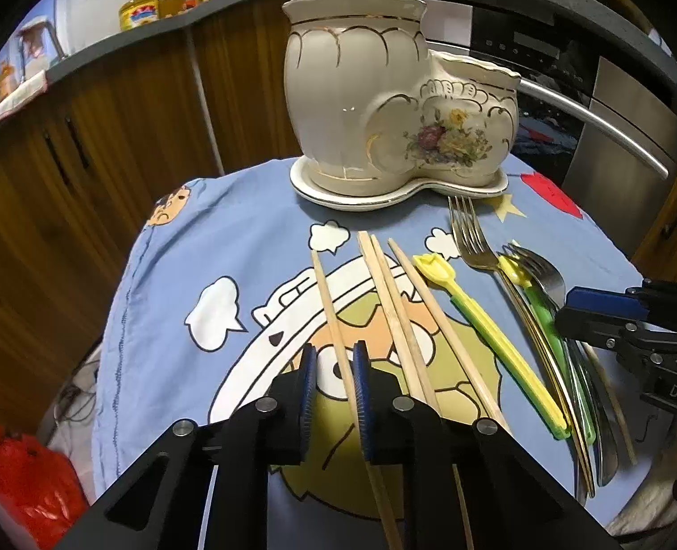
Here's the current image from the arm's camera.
[request] Straight-line distance, the point at (x=501, y=153) to the point at (x=365, y=207)? Report lengths in cm.
[reply] 11.2 centimetres.
[request] Depth reading at the point at (x=457, y=407)? Report lengths in cm.
[reply] 11.0 centimetres.
[request] the depth at the point at (x=286, y=251)? Report lengths in cm.
[reply] 17.6 centimetres.
[request] Along the viewing direction, how far away is the point at (x=310, y=199)? Report lengths in cm.
[reply] 18.0 centimetres.
[request] So how far away from us is the point at (x=501, y=153) in this picture? Report lengths in cm.
[reply] 16.1 centimetres.
